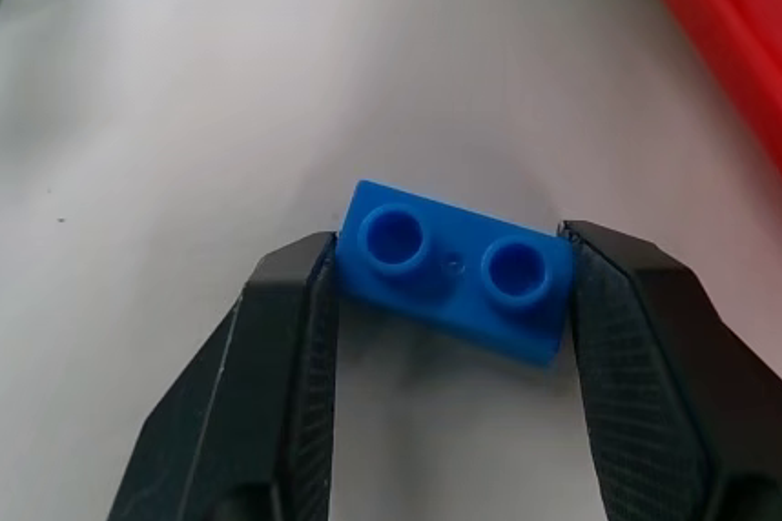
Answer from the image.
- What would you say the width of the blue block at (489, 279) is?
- 1.5 cm
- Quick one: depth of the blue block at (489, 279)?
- 9.2 cm
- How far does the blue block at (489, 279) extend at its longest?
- 3.1 cm
